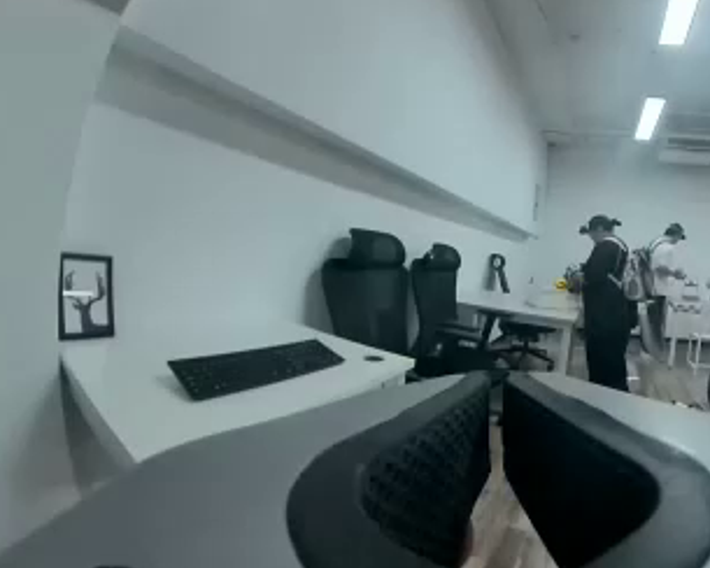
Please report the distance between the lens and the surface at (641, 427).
6.5cm
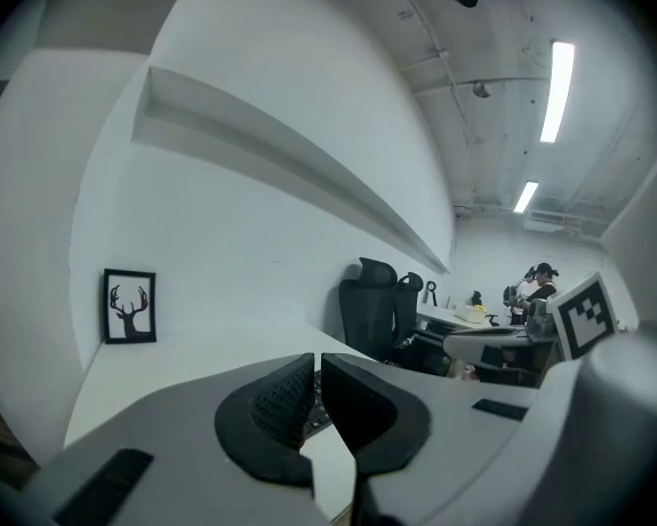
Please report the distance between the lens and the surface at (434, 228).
199.5cm
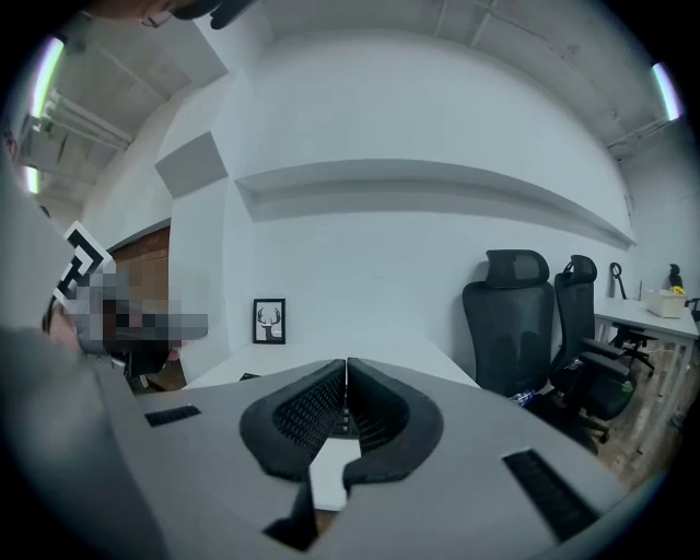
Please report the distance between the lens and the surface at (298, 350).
61.2cm
